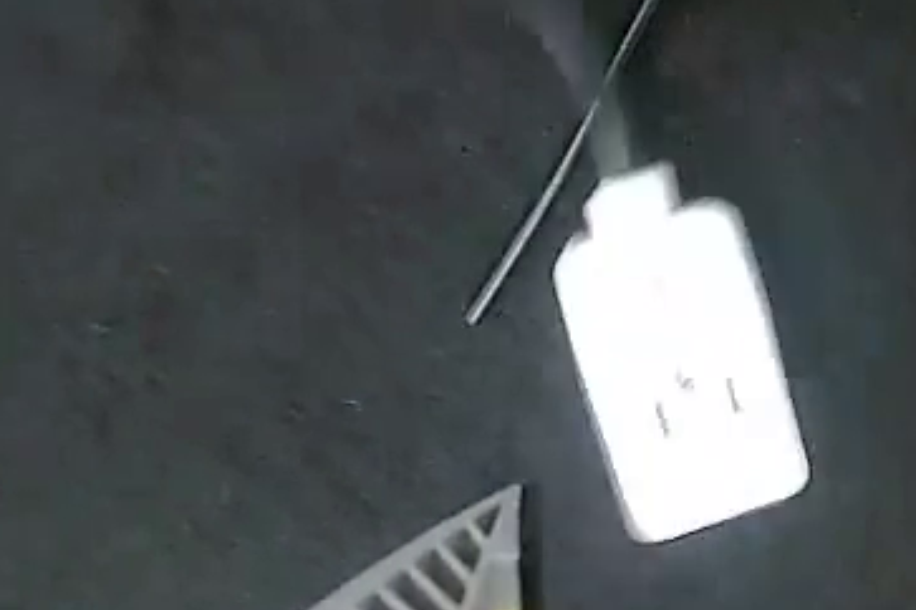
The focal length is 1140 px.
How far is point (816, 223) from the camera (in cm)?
19.6
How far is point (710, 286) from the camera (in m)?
0.186
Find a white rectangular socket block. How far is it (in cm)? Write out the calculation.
Position in the image: (659, 288)
Edges: (624, 174), (727, 517)
Size in pixels = sqrt((727 - 624)**2 + (517 - 174)**2) = 358 px
Physical size ~ 6.0 cm
Depth = focal length * physical size / size in pixels = 1140 * 6.0 / 358 = 19.1 cm
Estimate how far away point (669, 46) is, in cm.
18.7
